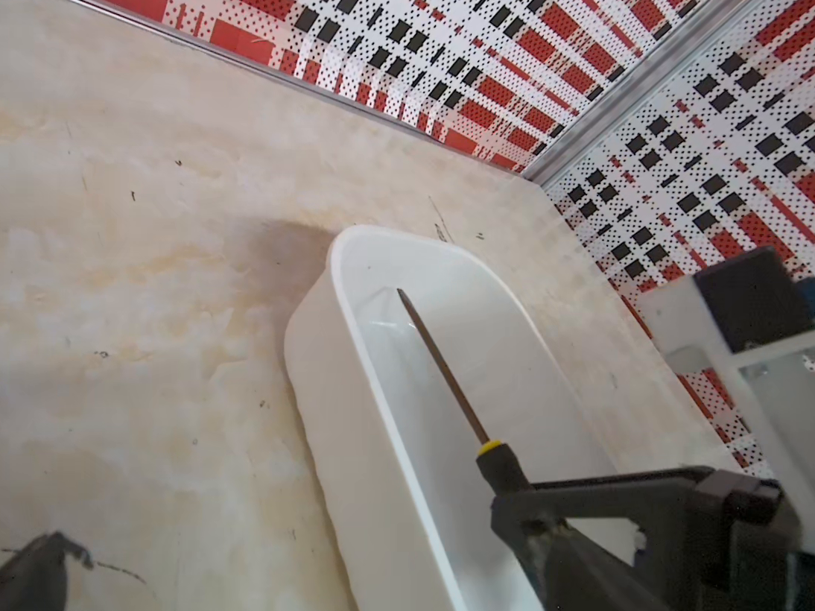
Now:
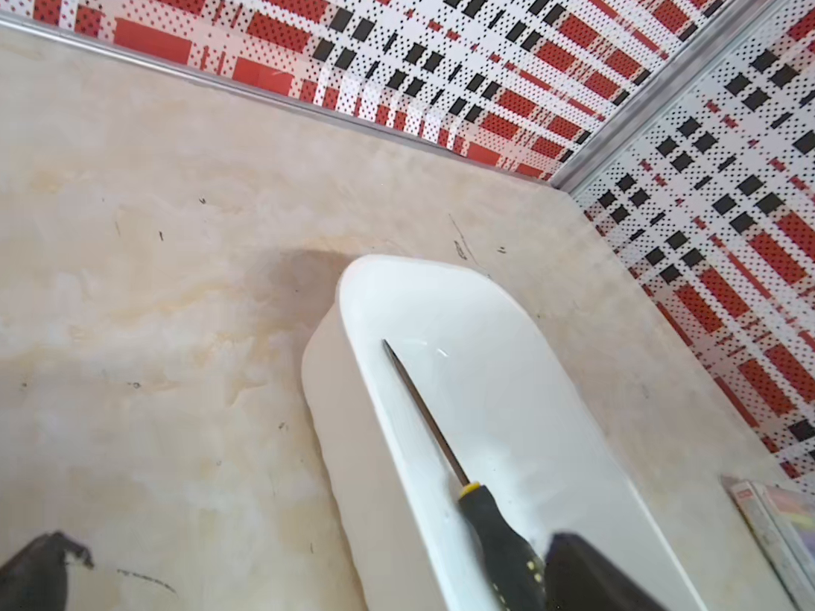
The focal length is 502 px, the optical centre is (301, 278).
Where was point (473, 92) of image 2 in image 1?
[454, 76]
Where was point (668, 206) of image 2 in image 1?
[635, 202]
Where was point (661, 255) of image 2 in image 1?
[626, 250]
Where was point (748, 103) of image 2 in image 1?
[715, 104]
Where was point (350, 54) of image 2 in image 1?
[334, 26]
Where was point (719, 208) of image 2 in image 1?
[683, 206]
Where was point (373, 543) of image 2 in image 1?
[362, 528]
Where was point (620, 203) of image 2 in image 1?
[590, 198]
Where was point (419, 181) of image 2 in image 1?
[399, 162]
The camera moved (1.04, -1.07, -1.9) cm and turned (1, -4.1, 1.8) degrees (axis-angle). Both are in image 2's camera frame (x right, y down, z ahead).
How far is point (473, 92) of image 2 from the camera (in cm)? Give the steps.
In image 1: (454, 76)
Lens distortion: small, but non-square pixels can throw off triangulation
Depth by eye ≈ 62.2 cm
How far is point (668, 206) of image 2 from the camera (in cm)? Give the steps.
In image 1: (635, 202)
Lens distortion: small
Without the rotation = (635, 202) rotated by (-1, 4.1, -1.8) degrees = (686, 196)
Disparity in x = 686 - 668 = 18 px
Pixels from centre = 686 - 301 = 385 px
Depth = (focal length × move right - pixels from centre × move ahead) / disparity = (502 × 1.04 - 385 × (-1.9)) / 18 = (522.08 - (-731.5)) / 18 = 1253.58 / 18 = 69.6 cm
